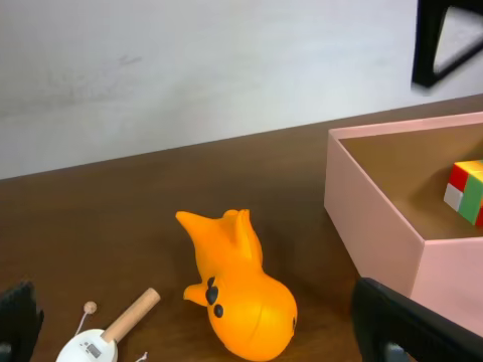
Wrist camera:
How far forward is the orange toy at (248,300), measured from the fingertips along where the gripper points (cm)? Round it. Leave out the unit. 9
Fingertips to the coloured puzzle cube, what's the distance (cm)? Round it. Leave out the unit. 34
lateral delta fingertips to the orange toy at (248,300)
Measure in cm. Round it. right 3
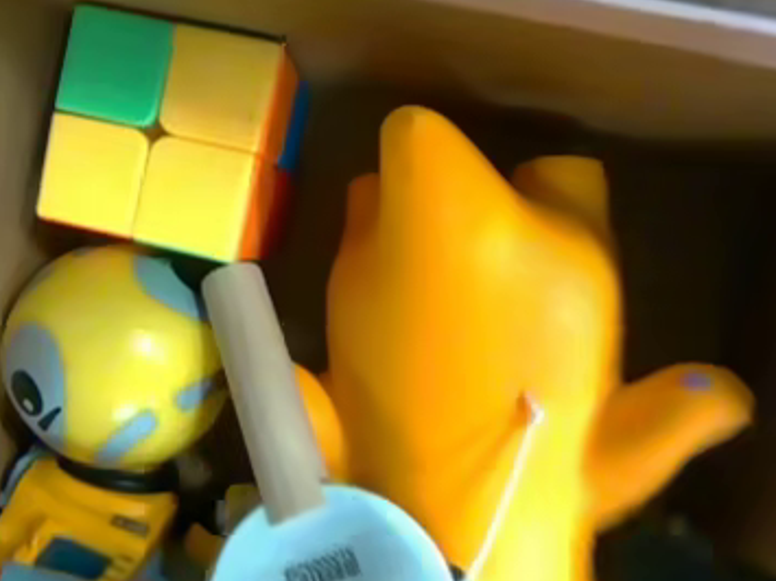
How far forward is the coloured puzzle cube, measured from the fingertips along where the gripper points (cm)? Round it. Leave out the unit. 9
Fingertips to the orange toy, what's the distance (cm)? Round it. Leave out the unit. 7
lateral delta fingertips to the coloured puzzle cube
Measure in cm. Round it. left 2
